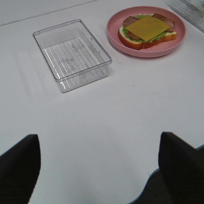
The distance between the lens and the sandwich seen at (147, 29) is 54.6 cm.
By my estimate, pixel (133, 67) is 50.9 cm from the camera.
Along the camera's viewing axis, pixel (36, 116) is 42.9 cm out.
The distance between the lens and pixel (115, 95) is 45.8 cm.
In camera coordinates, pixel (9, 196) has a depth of 8.3 cm.
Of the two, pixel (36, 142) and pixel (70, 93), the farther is pixel (70, 93).
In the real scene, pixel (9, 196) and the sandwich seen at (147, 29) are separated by 53.9 cm, point to point.
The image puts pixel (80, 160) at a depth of 37.0 cm.
